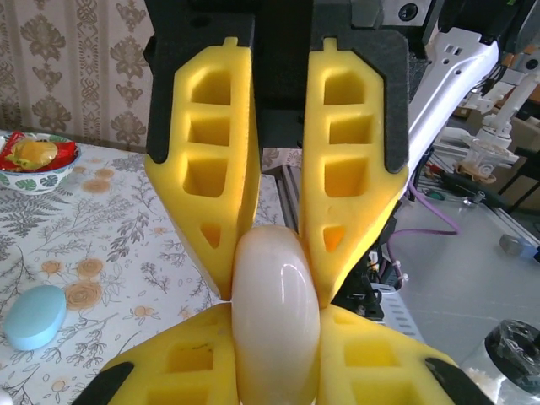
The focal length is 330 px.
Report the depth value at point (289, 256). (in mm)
72 millimetres

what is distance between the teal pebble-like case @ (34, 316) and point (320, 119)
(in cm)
33.3 centimetres

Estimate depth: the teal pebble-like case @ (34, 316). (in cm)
29.3 centimetres

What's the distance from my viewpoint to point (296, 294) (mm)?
67 millimetres

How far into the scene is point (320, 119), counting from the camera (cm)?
8.3 centimetres

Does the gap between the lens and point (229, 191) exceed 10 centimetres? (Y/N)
N

